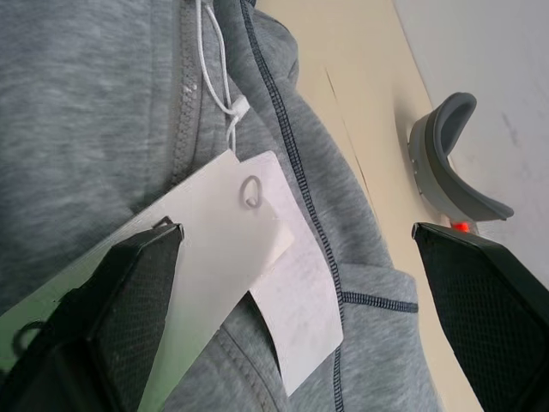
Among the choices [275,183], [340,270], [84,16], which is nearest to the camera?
[84,16]

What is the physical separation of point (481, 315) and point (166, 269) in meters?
0.073

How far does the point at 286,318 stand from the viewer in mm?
128

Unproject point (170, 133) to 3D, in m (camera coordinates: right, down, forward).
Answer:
(-0.034, -0.024, 0.114)

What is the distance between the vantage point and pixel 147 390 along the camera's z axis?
0.083m

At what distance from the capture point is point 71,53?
0.093m

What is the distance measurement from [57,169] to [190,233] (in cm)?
4.0

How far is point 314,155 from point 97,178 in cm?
11.1

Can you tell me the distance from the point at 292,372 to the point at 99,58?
0.126 metres

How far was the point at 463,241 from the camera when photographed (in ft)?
0.256

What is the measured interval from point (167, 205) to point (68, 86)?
4.2cm

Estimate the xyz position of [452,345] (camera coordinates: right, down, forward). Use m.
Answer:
(0.044, 0.034, 0.082)

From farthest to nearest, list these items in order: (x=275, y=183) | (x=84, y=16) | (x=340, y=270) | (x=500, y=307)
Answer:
(x=340, y=270), (x=275, y=183), (x=84, y=16), (x=500, y=307)

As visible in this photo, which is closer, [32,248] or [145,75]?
[32,248]

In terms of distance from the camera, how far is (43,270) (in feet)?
0.269

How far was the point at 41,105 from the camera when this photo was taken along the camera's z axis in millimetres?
85

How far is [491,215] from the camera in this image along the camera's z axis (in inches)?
14.41

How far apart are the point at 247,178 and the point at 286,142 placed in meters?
0.049

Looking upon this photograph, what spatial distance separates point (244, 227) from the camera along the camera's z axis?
0.395ft

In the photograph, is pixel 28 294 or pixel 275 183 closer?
pixel 28 294

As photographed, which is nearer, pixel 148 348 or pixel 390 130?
pixel 148 348

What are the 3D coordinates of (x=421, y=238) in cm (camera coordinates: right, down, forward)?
(4.4, 1.0, 9.8)

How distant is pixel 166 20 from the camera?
0.403 feet
